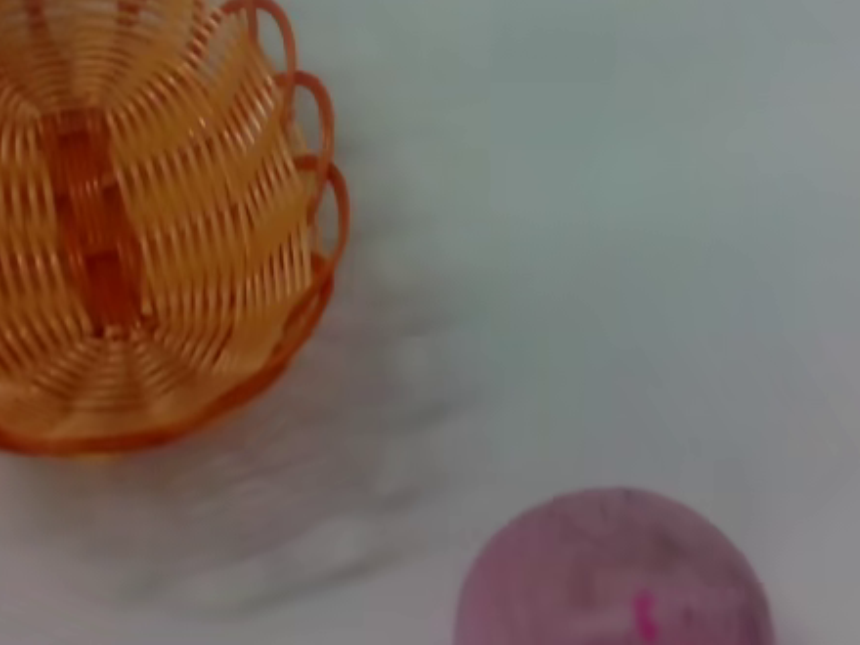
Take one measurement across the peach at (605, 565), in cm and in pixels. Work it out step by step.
Physical size ≈ 5.8 cm
Endpoints: (472, 565), (749, 565)
Size in the image = 749 - 472 = 277 px
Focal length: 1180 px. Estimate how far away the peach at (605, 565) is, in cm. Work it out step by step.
Depth = focal length · physical size / size in the image = 1180 · 5.8 / 277 = 24.7 cm
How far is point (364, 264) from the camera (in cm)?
32.9
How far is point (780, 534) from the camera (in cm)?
28.9
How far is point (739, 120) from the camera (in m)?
0.373
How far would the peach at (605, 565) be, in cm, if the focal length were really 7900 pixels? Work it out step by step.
Depth = focal length · physical size / size in the image = 7900 · 5.8 / 277 = 165.4 cm
